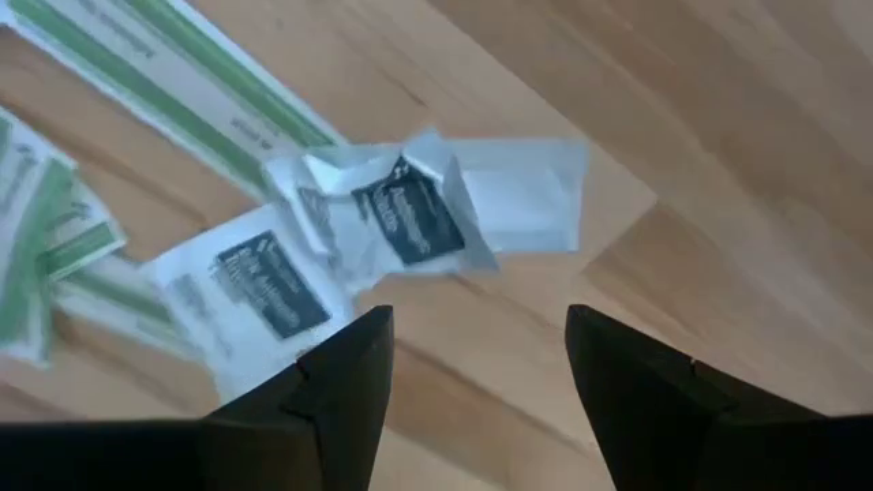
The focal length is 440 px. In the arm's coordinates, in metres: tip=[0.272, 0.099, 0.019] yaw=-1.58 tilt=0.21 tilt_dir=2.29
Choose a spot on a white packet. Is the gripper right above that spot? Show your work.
White packet: pixel (255, 299)
Where the gripper would land: (495, 257)
Offset right in the picture ≈ -0.080 m
Offset up in the picture ≈ -0.020 m
Picture right, in the arm's axes = (cos(yaw), sin(yaw)) = (cos(-1.58), sin(-1.58)) = (-0.009, -1.000)
Picture up, in the arm's axes = (-sin(yaw), cos(yaw)) = (1.000, -0.009)
Move = offset right * picture right + offset up * picture up = -0.080 * (-0.009, -1.000) + (-0.020) * (1.000, -0.009) = (-0.019, 0.080) m
New position = tip + move = (0.272, 0.099) + (-0.019, 0.080) = (0.253, 0.179) m
Length of the move = sqrt((-0.019)^2 + 0.080^2) = 0.082 m
Lined up (within 0.02 m)? 0.082 >= 0.02, so no
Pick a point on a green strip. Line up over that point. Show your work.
Green strip: pixel (96, 53)
Where the gripper would land: (495, 257)
Offset right in the picture ≈ -0.107 m
Offset up in the picture ≈ 0.057 m
Picture right, in the arm's axes = (cos(yaw), sin(yaw)) = (cos(-1.58), sin(-1.58)) = (-0.009, -1.000)
Picture up, in the arm's axes = (-sin(yaw), cos(yaw)) = (1.000, -0.009)
Move = offset right * picture right + offset up * picture up = -0.107 * (-0.009, -1.000) + 0.057 * (1.000, -0.009) = (0.058, 0.106) m
New position = tip + move = (0.272, 0.099) + (0.058, 0.106) = (0.330, 0.205) m
Length of the move = sqrt(0.058^2 + 0.106^2) = 0.121 m
Lined up before the move (within 0.02 m)? 0.121 >= 0.02, so no
